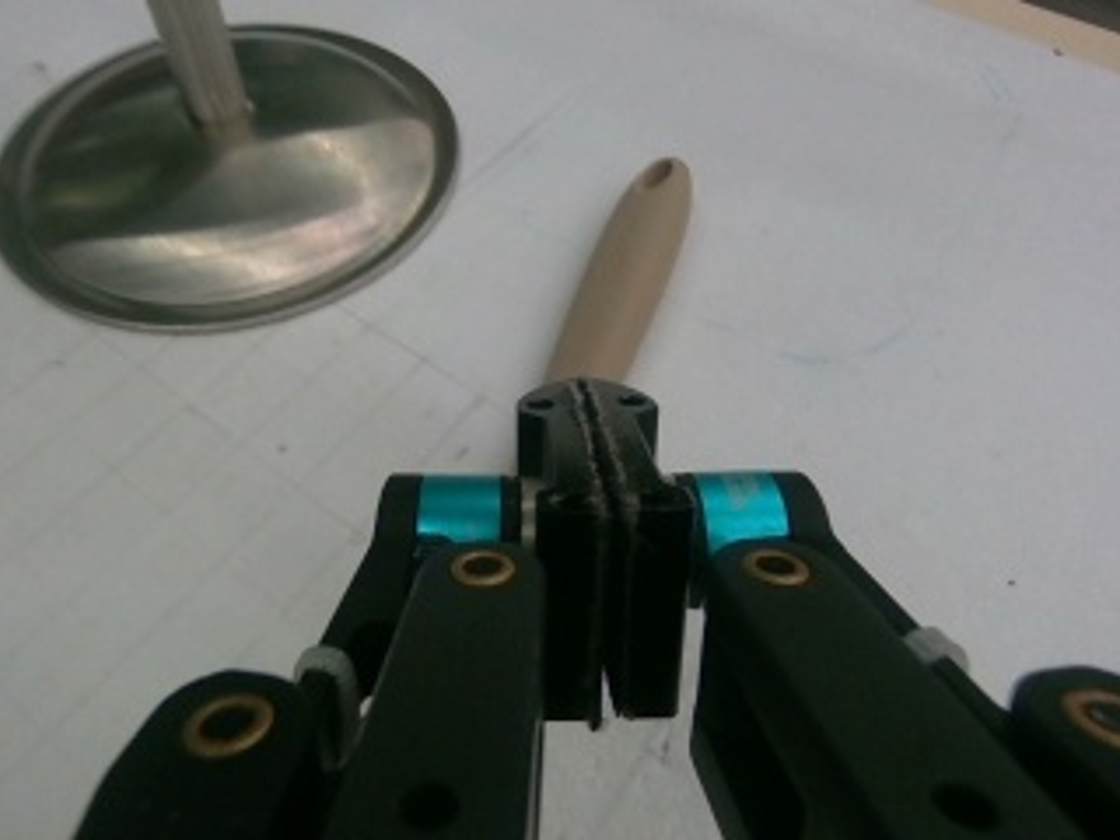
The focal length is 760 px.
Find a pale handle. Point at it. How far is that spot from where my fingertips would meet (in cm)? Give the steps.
Where the fingertips would meet: pixel (560, 463), depth ≈ 11.2 cm
Pale handle: pixel (204, 75), depth ≈ 21.7 cm
Ahead = object depth - fingertip depth = 21.7 - 11.2 = 10.5 cm
Right of the fingertips ≈ -9.3 cm
Down from the fingertips ≈ -10.5 cm
Distance = √(ahead² + right² + down²) = √(10.5² + (-9.3)² + (-10.5)²) = 17.5 cm
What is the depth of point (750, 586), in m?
0.066
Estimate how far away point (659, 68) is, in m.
0.279
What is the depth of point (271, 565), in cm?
17.1
